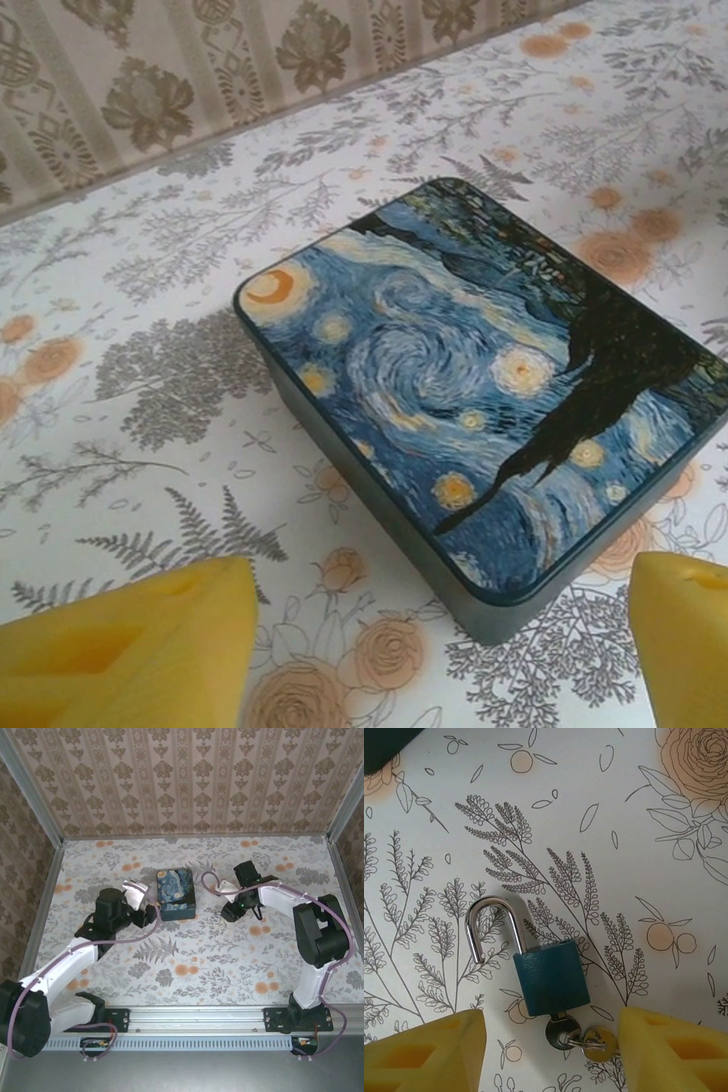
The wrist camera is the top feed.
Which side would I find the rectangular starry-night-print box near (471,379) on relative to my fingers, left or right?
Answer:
Right.
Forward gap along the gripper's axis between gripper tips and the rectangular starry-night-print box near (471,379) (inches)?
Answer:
5.1 in.
